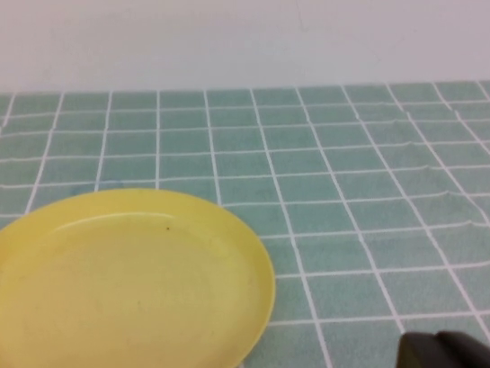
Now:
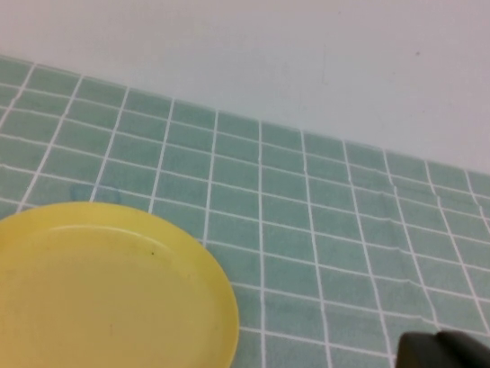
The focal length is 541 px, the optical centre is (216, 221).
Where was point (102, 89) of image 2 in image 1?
[85, 99]
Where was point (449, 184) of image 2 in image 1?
[464, 98]
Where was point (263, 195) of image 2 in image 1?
[271, 152]
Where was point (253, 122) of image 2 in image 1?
[244, 91]
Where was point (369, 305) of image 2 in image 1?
[412, 224]
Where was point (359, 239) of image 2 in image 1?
[383, 168]
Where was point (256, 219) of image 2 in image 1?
[269, 174]
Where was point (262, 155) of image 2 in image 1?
[260, 117]
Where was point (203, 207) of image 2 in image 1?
[211, 176]
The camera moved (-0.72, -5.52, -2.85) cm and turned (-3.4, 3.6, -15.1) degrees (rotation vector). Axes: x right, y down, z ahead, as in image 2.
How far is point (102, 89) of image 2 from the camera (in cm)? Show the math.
Same point in image 1: (85, 99)
Lens distortion: small
Without the rotation = (85, 99) rotated by (3.4, -3.6, 15.1) degrees = (88, 27)
Parallax in y = 27 − 89 = -62 px
Pixels from centre = 27 − 221 = -194 px
Depth = (focal length × move down − pixels from centre × move ahead) / parallax = (541 × (-5.52) − (-194) × (-2.85)) / (-62) = (-2986.32 − 552.9) / (-62) = -3539.22 / (-62) = 57.1 cm
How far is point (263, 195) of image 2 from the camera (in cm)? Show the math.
Same point in image 1: (271, 152)
Lens distortion: small
Without the rotation = (271, 152) rotated by (3.4, -3.6, 15.1) degrees = (258, 132)
Parallax in y = 132 − 195 = -63 px
Pixels from centre = 132 − 221 = -89 px
Depth = (focal length × move down − pixels from centre × move ahead) / parallax = (541 × (-5.52) − (-89) × (-2.85)) / (-63) = (-2986.32 − 253.65) / (-63) = -3239.97 / (-63) = 51.4 cm
